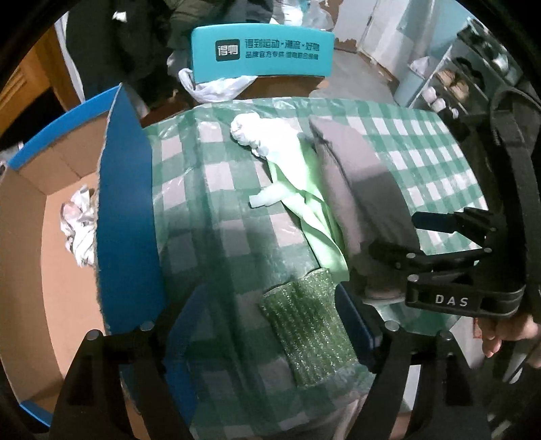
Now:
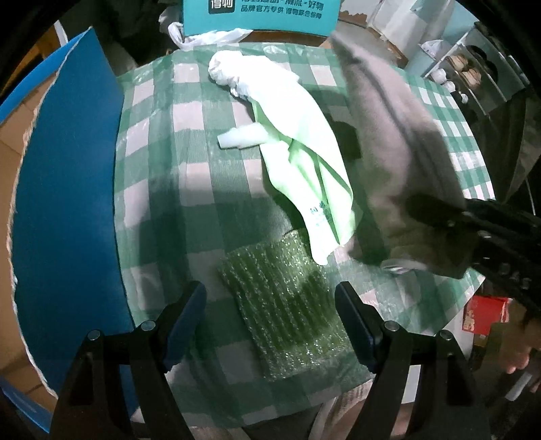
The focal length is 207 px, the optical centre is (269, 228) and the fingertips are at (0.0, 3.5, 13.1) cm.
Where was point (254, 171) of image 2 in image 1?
[279, 224]
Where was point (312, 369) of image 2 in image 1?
[335, 378]
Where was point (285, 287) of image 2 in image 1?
[311, 315]
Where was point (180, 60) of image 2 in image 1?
[202, 118]
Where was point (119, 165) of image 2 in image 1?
[158, 217]
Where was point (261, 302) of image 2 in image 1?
[294, 328]
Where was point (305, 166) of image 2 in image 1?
[318, 213]
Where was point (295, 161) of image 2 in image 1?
[310, 212]
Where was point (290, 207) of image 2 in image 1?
[310, 251]
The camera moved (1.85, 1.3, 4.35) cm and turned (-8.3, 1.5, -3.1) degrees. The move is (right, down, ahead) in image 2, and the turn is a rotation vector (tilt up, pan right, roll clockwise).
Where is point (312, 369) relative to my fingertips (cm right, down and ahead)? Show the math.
Match in image 1: (335, 378)
Lens distortion: too large to triangulate
Depth ≈ 13.9 cm
Right of the camera ≈ 3.6 cm
Down from the camera ≈ 11.6 cm
From the fingertips = (right, down, depth) − fingertips = (3.6, 11.6, 13.9) − (0.0, 3.5, 13.1) = (3.6, 8.1, 0.8) cm
Is that point where the fingertips would close? no
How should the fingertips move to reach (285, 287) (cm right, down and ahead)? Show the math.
Match in image 1: (311, 315)
Lens distortion: too large to triangulate
Depth ≈ 14.0 cm
Right of the camera ≈ 1.2 cm
Down from the camera ≈ 4.2 cm
From the fingertips = (right, down, depth) − fingertips = (1.2, 4.2, 14.0) − (0.0, 3.5, 13.1) = (1.2, 0.7, 0.9) cm
Is that point where the fingertips would close? maybe
